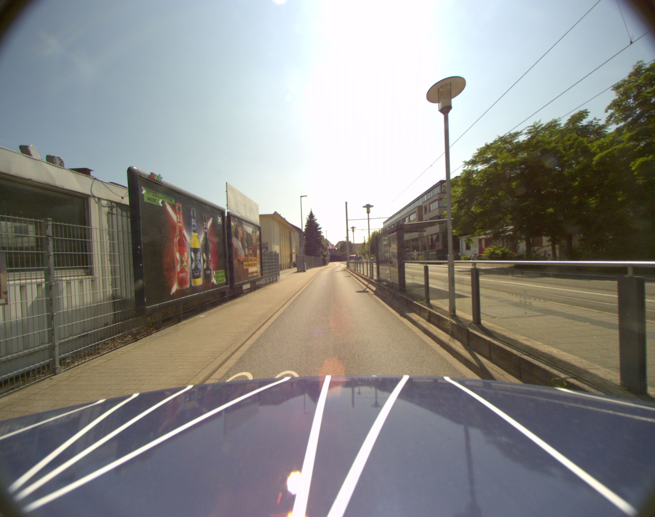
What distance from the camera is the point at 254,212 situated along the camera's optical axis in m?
11.3

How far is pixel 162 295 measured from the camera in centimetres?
494

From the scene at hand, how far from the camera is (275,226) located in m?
30.9

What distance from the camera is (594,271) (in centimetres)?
1439

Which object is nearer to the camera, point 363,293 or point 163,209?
point 163,209

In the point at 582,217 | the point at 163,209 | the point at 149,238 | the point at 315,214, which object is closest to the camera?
the point at 149,238

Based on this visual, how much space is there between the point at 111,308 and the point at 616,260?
22650 millimetres

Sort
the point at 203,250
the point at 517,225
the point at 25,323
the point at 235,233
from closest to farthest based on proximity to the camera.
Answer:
1. the point at 25,323
2. the point at 203,250
3. the point at 235,233
4. the point at 517,225

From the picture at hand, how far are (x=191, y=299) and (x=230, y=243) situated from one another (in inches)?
114

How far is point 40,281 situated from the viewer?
2.95m

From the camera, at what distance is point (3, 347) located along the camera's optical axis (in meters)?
2.95

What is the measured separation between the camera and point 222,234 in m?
7.73

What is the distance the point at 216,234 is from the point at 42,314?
4382 mm

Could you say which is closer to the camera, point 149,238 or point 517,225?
point 149,238

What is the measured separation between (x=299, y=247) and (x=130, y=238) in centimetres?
4980

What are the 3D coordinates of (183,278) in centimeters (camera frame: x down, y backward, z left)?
(42, -570, 359)

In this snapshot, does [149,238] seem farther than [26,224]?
No

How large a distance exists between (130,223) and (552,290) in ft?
39.7

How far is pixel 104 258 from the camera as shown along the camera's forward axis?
421 cm

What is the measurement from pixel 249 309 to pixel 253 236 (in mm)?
4315

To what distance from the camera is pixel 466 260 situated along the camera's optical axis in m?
36.4

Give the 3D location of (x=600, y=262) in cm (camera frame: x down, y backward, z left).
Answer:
(13, -1536, -1816)

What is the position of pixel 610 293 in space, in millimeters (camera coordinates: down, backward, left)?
(1010, -7209, -8836)
